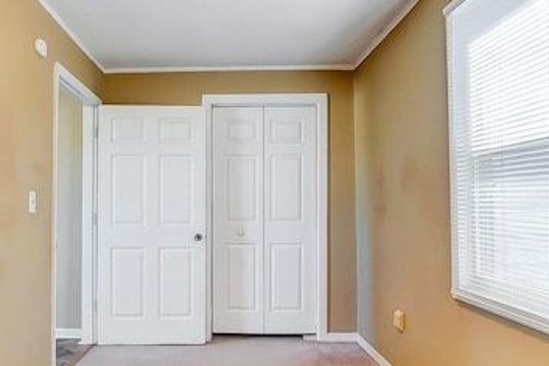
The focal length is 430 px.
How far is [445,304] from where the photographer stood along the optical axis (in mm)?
2228

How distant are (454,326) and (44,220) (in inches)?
88.0

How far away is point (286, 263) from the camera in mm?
3724

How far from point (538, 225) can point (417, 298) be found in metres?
1.06

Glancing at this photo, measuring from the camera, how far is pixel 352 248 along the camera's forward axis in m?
3.69

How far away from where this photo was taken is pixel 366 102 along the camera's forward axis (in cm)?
350

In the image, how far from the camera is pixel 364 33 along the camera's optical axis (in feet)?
10.1

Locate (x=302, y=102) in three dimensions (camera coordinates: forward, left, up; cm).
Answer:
(372, -21, 67)

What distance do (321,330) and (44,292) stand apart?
225 cm

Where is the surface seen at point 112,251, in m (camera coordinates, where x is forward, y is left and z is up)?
(3.30, 1.33, -0.56)

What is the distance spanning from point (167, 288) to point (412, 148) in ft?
6.87

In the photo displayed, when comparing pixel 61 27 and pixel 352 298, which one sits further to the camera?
pixel 352 298

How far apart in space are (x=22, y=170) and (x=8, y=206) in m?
0.24

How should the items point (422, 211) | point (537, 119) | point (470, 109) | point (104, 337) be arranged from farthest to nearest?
point (104, 337)
point (422, 211)
point (470, 109)
point (537, 119)

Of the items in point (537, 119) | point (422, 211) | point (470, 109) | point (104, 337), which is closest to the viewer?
point (537, 119)

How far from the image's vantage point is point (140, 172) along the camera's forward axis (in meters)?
3.38

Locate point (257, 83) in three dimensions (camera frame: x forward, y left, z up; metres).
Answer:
(3.67, 0.17, 0.83)

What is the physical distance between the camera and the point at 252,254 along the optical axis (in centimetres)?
370

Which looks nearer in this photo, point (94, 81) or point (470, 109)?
point (470, 109)

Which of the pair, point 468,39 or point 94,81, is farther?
point 94,81

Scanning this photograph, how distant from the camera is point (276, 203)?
3735 mm

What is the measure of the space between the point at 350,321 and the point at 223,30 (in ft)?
8.21

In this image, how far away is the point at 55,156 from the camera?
2.48 m
